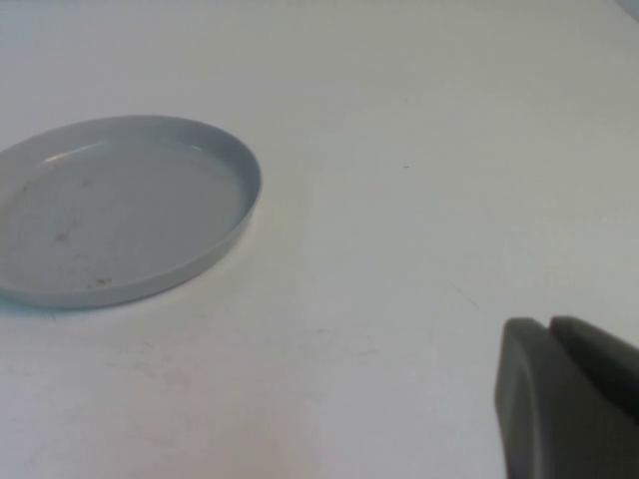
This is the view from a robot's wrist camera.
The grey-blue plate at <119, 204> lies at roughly 0.419 m from the camera.
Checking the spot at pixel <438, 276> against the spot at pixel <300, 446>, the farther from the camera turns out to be the spot at pixel <438, 276>.
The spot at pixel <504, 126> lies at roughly 0.512 m from the camera.
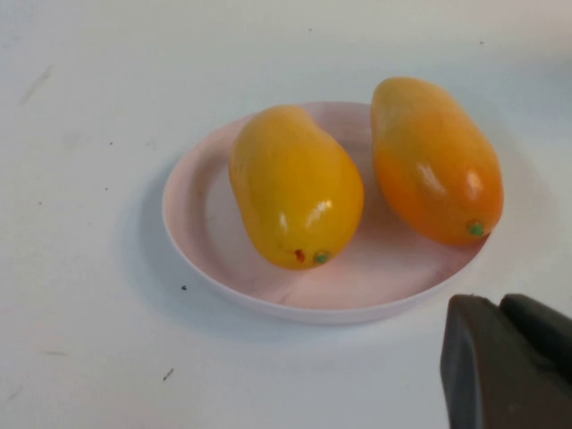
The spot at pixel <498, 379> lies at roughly 0.080 m from the camera.
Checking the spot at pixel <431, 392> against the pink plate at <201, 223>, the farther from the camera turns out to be the pink plate at <201, 223>.
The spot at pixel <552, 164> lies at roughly 0.335 m from the camera.
